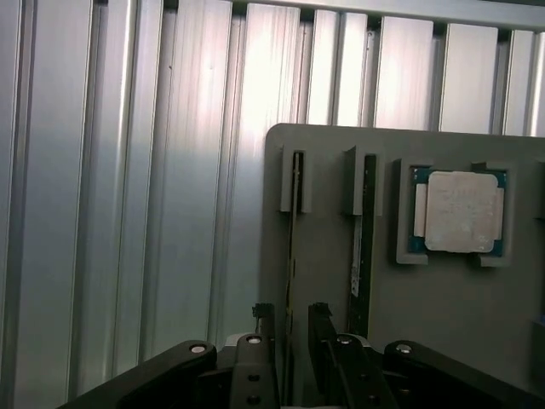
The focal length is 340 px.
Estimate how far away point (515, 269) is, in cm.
19.3
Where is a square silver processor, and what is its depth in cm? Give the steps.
Position in the image: (462, 208)
Edge pixels: (461, 252), (466, 172)
Apparent size = √((466 − 461)² + (252 − 172)²) = 80 px
Real size ≈ 4.3 cm
Distance from the camera = focal length × real size ÷ apparent size = 340 × 4.3 ÷ 80 = 18.3 cm
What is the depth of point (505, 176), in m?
0.181
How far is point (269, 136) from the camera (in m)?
0.191
